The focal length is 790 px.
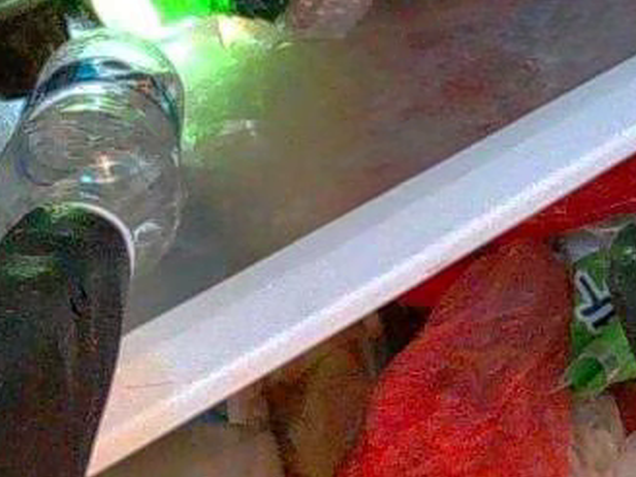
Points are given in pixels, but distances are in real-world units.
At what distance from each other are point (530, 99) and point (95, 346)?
208 millimetres

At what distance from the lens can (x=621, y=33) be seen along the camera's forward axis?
0.929 feet

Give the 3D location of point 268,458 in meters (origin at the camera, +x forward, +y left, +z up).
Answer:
(0.313, 0.019, -0.087)

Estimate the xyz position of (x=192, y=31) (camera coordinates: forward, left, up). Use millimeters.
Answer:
(419, 67, 112)

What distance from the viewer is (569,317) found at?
31.1 cm

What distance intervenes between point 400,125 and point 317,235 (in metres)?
0.07

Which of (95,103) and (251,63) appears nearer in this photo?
(95,103)

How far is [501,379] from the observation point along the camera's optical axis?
0.980 ft

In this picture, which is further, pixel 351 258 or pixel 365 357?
pixel 365 357

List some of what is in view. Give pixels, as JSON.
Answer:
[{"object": "clear plastic water bottle", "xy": [95, 132]}]

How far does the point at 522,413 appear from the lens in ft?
0.97

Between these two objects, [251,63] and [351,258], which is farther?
[251,63]

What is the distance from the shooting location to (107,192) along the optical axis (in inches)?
8.71

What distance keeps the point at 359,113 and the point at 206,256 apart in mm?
89

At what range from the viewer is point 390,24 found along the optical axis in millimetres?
357

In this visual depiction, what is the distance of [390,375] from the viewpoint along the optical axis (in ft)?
1.01

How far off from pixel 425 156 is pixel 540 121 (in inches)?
1.46

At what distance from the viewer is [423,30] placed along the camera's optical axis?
0.34 m
